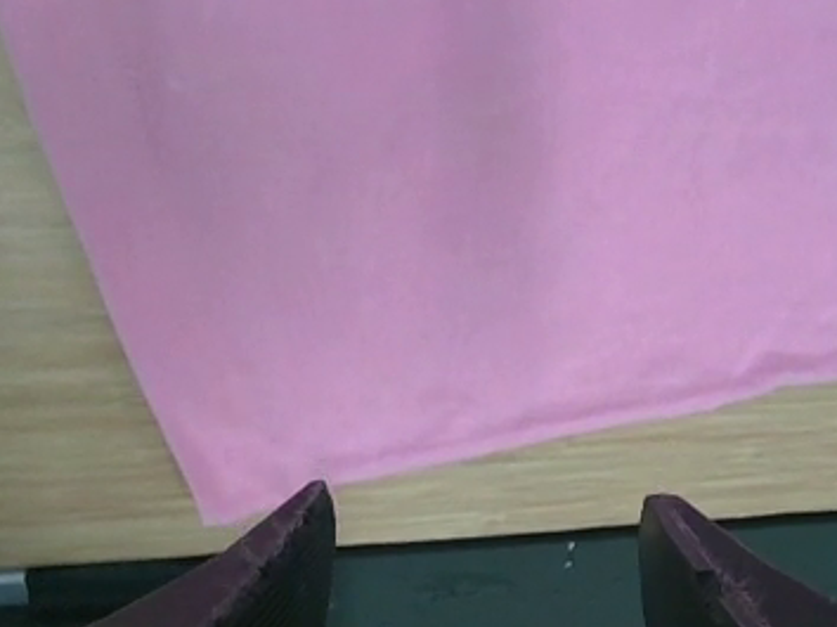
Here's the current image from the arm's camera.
[request] What lateral correction lines the TCP up with the pink cloth located at (459,140)?
[reply] 8 millimeters to the left
[request] At what distance from the camera does the pink cloth located at (459,140) appear?
[reply] 219 millimeters
